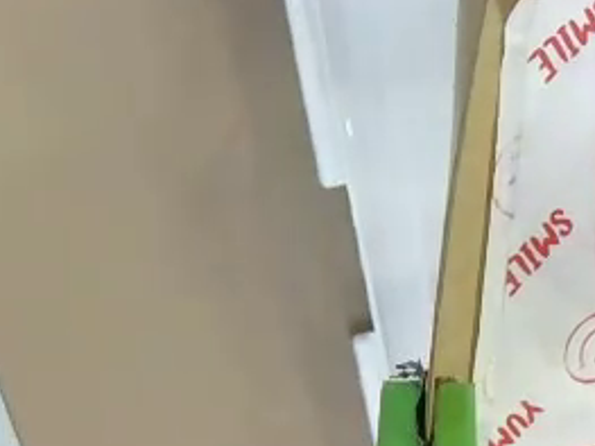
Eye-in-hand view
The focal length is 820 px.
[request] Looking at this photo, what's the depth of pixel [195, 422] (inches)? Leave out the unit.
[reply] 21.3
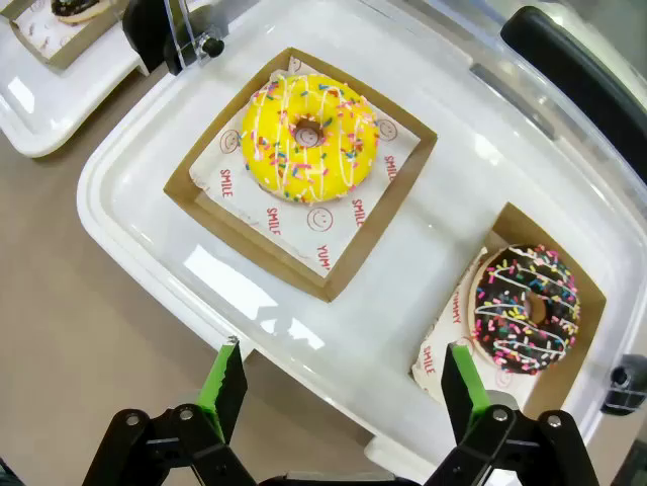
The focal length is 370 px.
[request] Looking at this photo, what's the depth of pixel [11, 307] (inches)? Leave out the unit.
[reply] 8.7
